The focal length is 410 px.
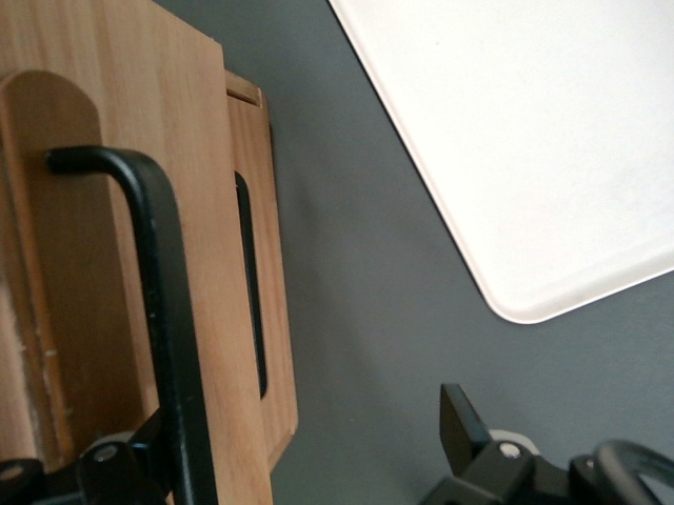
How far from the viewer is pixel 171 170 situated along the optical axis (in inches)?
6.59

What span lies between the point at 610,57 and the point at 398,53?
0.537 feet

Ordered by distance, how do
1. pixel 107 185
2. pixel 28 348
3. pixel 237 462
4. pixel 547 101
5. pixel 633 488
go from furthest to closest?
pixel 547 101 → pixel 237 462 → pixel 107 185 → pixel 28 348 → pixel 633 488

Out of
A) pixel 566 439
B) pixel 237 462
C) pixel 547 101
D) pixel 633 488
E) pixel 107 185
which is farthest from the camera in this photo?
pixel 566 439

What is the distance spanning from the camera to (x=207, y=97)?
0.644 feet

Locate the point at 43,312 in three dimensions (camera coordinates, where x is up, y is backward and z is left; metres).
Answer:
(-0.017, -0.117, 0.086)

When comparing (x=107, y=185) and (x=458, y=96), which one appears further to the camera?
(x=458, y=96)

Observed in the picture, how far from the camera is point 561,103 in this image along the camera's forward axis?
0.323 m

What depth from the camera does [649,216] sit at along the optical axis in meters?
0.320

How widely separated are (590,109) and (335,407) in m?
0.358

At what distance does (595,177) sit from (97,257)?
1.148 ft

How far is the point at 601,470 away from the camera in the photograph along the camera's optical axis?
0.086 m

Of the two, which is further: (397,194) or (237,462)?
(397,194)

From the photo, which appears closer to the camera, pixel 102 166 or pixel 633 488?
pixel 633 488

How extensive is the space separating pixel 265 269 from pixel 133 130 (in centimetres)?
22.8

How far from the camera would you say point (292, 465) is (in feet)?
1.474

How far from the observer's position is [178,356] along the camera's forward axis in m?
0.120

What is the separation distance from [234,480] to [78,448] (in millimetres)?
86

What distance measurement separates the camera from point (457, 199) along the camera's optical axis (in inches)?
13.97

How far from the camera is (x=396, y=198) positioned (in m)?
0.370

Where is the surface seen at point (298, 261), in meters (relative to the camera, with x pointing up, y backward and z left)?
(-0.008, -0.406, 0.043)

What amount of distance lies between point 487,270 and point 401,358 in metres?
0.117

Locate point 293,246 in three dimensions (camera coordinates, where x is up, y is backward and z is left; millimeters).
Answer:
(6, -405, 48)
